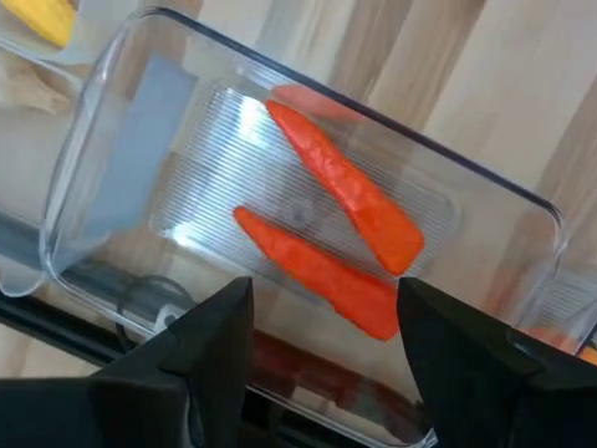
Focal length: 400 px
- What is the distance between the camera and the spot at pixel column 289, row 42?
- Roughly 27.9 centimetres.
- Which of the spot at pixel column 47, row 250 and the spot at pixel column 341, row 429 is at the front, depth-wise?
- The spot at pixel column 47, row 250 is closer to the camera.
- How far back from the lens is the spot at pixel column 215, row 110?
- Somewhere near 29.0 centimetres.
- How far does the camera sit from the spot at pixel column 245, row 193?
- 30.1 centimetres or so.
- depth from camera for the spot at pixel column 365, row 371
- 32.5 centimetres from the camera.
